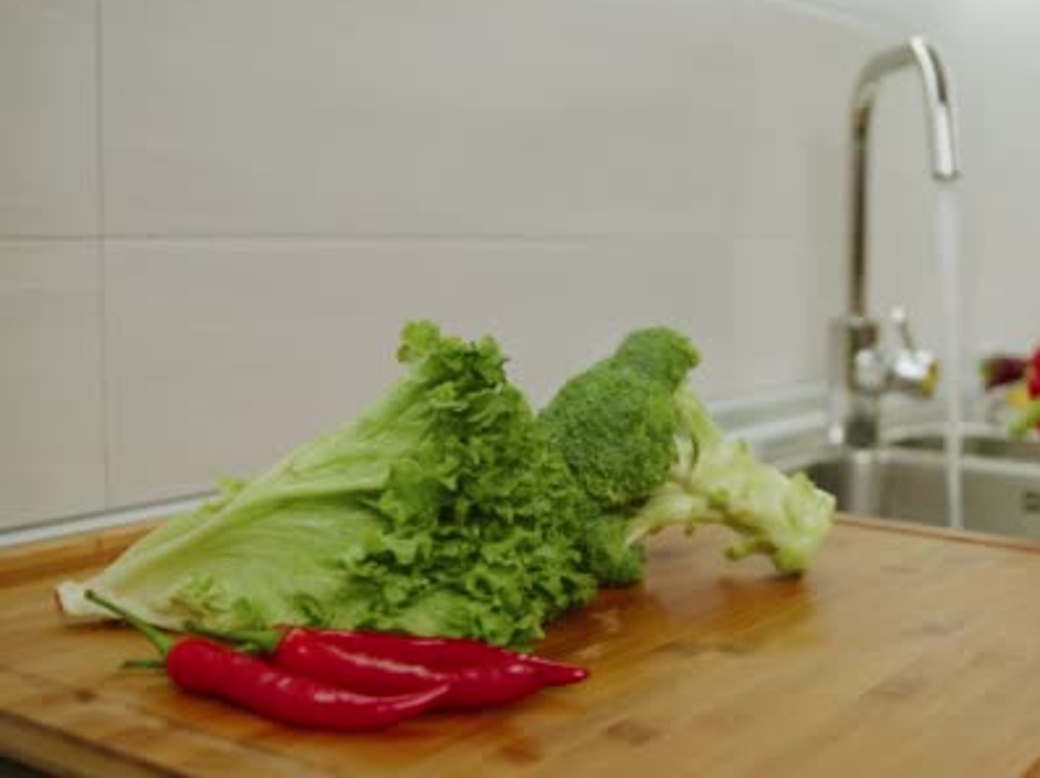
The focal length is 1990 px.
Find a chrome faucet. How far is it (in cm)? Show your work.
Pixel: (855, 326)
Edges: (860, 441), (912, 37)
Apparent span = sqrt((912 - 860)^2 + (441 - 37)^2) = 407 px
Actual span: about 33.0 cm
Depth = focal length * actual span / apparent span = 1990 * 33.0 / 407 = 161.4 cm
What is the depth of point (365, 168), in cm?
123.8
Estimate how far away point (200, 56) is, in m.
1.142
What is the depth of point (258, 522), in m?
1.006
